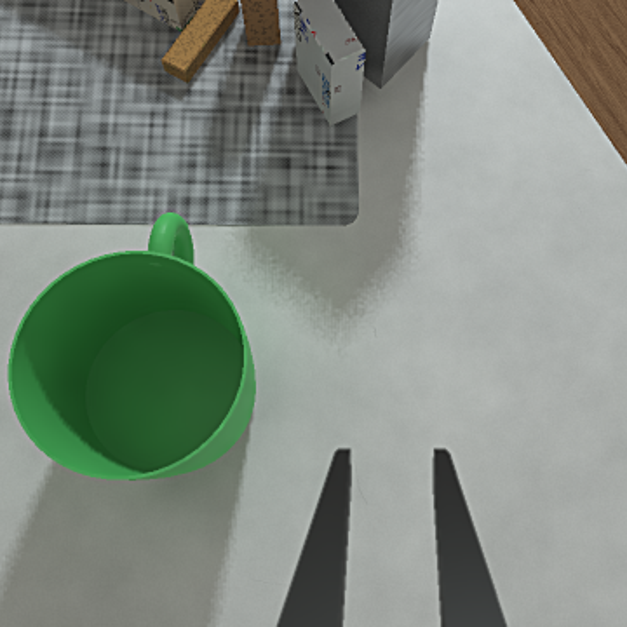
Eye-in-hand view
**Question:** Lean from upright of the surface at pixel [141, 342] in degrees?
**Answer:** 90 deg

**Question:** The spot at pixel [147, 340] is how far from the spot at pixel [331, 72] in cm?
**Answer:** 15.8 centimeters

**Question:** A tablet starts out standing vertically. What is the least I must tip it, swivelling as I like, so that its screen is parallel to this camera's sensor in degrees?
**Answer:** 75 deg

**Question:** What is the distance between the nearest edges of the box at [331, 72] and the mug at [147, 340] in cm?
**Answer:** 10.1 centimeters

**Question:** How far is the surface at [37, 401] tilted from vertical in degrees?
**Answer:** 2 deg

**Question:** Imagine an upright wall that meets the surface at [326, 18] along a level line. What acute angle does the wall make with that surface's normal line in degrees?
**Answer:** 0 deg

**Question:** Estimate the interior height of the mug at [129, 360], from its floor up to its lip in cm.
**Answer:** 7.2 centimeters

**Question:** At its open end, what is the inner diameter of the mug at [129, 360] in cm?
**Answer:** 8.6 centimeters

